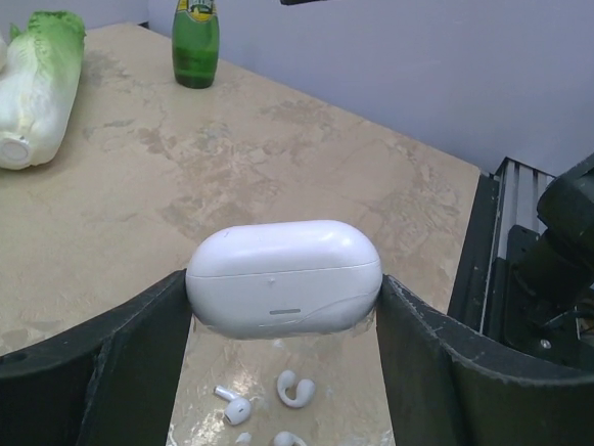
What's the depth to the spot at pixel [170, 323]?

Roughly 12.7 cm.

Where along the depth axis is the spot at pixel [97, 213], counting from the camera?

Roughly 38.5 cm.

In the actual world, the spot at pixel [249, 134] is how far from the spot at pixel [60, 20]?

Roughly 28.6 cm.

I'd like to know which is nearer the camera: the spot at pixel [39, 442] or the spot at pixel [237, 267].

The spot at pixel [39, 442].

Compute the norm of the vector from the spot at pixel [170, 323] to the spot at pixel [425, 181].

Roughly 48.8 cm.

